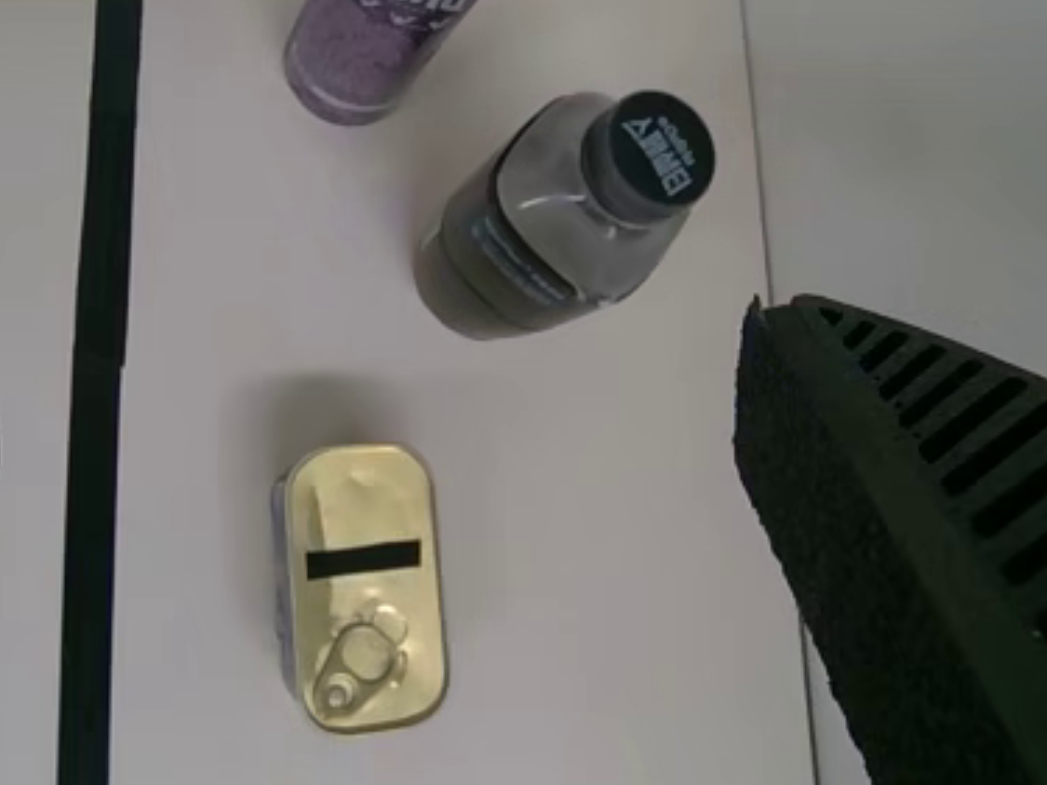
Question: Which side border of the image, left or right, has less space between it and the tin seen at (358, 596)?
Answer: Left.

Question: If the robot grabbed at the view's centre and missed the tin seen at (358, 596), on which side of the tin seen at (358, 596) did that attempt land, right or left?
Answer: Right.

